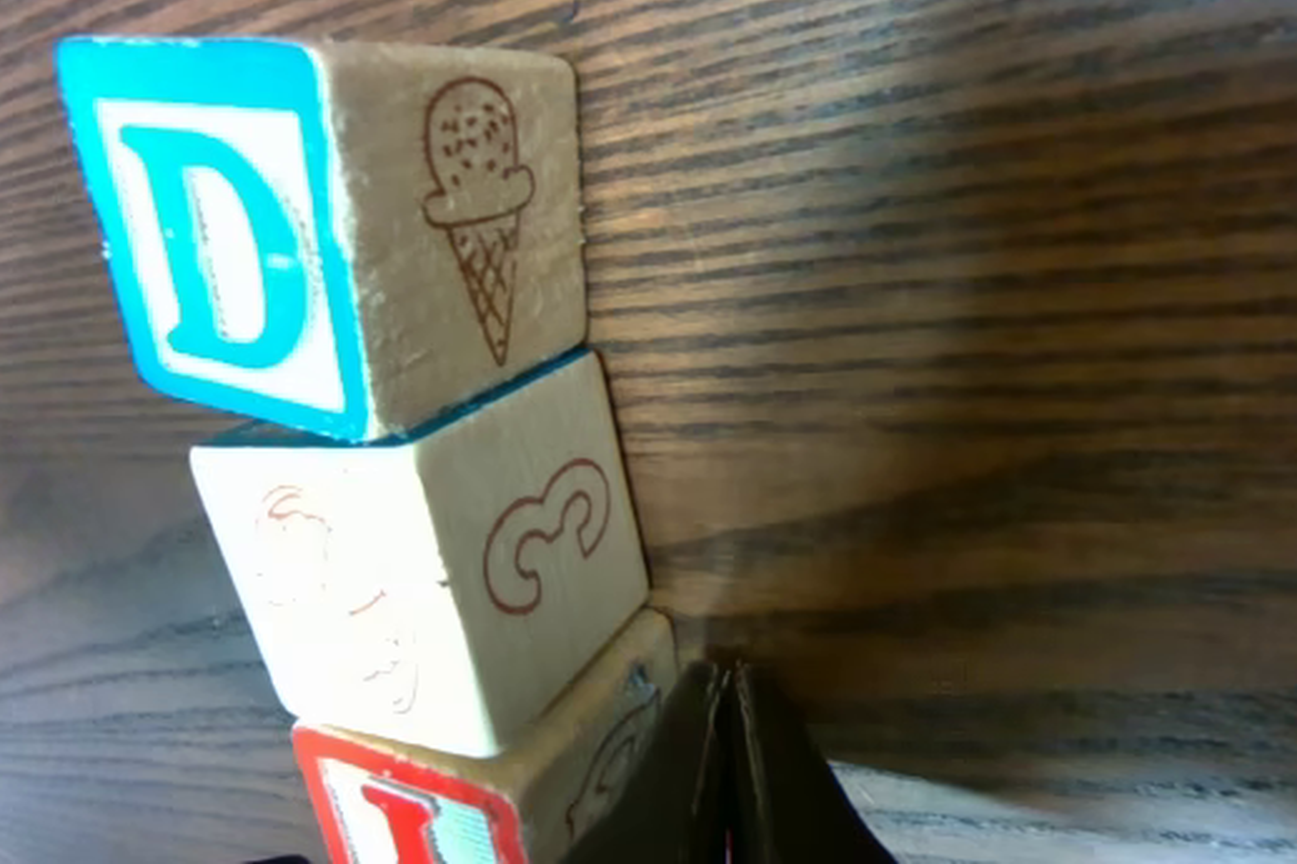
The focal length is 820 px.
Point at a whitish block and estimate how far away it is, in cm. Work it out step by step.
Pixel: (336, 179)
Edges: (321, 43), (321, 432)
Apparent size = 432 − 43 = 389 px
Real size ≈ 2.9 cm
Depth = focal length × real size ÷ apparent size = 820 × 2.9 ÷ 389 = 6.1 cm
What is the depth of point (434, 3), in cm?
8.3
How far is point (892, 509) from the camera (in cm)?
8.0
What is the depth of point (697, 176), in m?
0.078
